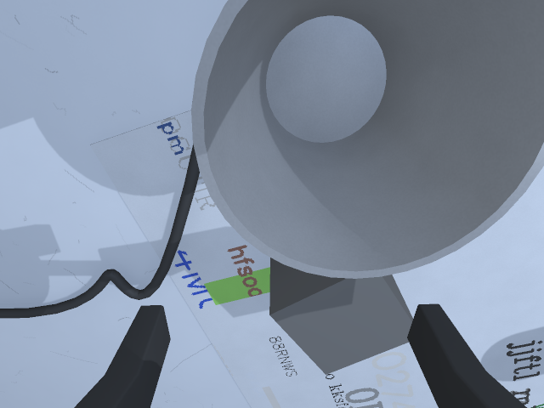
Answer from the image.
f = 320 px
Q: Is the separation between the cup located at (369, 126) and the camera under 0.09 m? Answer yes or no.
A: No
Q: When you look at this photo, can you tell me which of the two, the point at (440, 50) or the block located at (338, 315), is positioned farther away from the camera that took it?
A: The block located at (338, 315)
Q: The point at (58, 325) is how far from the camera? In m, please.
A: 0.247 m
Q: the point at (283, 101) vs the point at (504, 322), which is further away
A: The point at (504, 322)
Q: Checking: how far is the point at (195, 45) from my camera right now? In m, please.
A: 0.154 m
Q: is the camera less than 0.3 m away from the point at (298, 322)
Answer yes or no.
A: Yes
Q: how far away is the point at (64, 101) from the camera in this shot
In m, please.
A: 0.167 m
